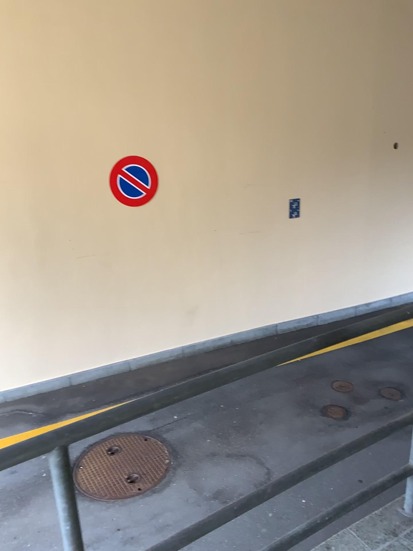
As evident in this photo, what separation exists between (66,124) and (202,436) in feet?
9.91

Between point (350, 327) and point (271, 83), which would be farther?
point (271, 83)

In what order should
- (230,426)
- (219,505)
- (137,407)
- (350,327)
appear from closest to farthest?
(137,407), (350,327), (219,505), (230,426)

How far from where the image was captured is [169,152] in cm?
464

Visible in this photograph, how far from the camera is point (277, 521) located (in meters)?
2.99

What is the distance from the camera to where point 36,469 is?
357 centimetres

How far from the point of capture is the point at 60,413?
4355mm

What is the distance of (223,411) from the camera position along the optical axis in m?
4.18

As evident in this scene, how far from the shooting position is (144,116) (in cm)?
444

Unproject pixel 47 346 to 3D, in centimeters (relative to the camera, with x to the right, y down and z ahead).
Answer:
(-160, 78, 462)

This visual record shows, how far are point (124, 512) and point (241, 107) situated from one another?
389 cm

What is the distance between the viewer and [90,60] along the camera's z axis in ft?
13.5

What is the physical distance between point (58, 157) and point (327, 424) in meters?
3.38

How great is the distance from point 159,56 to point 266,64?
120cm

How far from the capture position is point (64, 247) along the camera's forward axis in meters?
4.45

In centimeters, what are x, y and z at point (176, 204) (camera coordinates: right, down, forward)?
(-31, -68, 482)

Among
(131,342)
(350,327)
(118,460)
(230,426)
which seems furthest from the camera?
(131,342)

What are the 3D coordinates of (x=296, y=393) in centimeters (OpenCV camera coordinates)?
(87, 119, 438)

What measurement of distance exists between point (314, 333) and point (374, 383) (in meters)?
3.53

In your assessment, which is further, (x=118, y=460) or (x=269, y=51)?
(x=269, y=51)

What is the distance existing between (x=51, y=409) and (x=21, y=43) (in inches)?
131

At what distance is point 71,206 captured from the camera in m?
4.38

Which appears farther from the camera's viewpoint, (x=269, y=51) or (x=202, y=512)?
(x=269, y=51)
